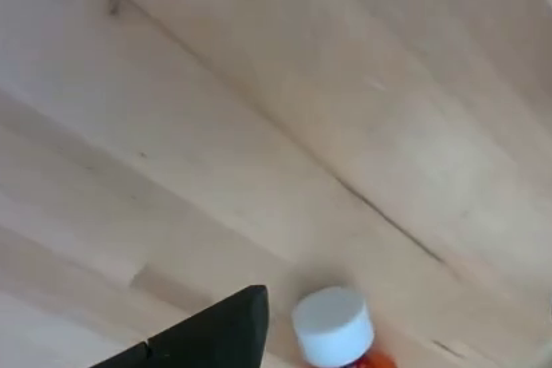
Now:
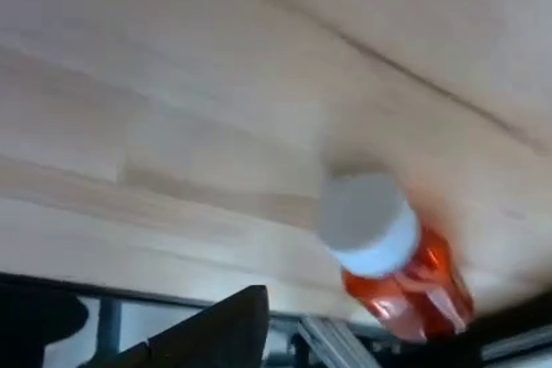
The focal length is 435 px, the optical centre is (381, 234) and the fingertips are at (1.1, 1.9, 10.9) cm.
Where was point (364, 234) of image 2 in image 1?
[333, 321]
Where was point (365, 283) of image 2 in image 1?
out of view
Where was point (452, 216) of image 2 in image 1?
[403, 352]
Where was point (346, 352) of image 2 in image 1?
out of view
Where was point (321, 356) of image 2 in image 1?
out of view
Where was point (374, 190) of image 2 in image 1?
[342, 295]
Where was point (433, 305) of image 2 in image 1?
out of view
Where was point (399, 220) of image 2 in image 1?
[361, 316]
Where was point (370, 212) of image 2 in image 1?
[339, 308]
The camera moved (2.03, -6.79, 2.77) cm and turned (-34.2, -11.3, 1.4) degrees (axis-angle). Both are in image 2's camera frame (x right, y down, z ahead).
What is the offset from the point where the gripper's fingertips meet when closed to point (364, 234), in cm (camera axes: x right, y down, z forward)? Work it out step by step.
In image 1: (333, 321)
Lens distortion: small
Corrected for the turn = (333, 321) rotated by (34.2, 11.3, -1.4) degrees = (420, 50)
Parallax in y = 50 − 234 = -184 px
Pixels from centre = 50 − 234 = -184 px
Depth = (focal length × move down − pixels from centre × move ahead) / parallax = (435 × (-6.79) − (-184) × 2.77) / (-184) = (-2953.65 − (-509.68)) / (-184) = -2443.97 / (-184) = 13.3 cm
Right of the camera = (x − centre x) × depth / focal length = (364 − 381) × 13.3 / 435 = -0.5 cm
Down from the camera = (y − centre y) × depth / focal length = (234 − 234) × 13.3 / 435 = 0.0 cm
From the fingertips = (right, down, depth) − fingertips = (-0.5, 0.0, 13.3) − (1.1, 1.9, 10.9) = (-1.6, -1.9, 2.4) cm
Between the fingers? no
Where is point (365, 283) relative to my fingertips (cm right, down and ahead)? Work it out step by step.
In image 1: out of view, so can't triangulate
Depth by eye ≈ 16.0 cm
Right of the camera = (x − centre x) × depth / focal length = (365 − 381) × 16.0 / 435 = -0.6 cm
Down from the camera = (y − centre y) × depth / focal length = (283 − 234) × 16.0 / 435 = 1.8 cm
From the fingertips = (right, down, depth) − fingertips = (-0.6, 1.8, 16.0) − (1.1, 1.9, 10.9) = (-1.7, -0.1, 5.1) cm
Between the fingers? no
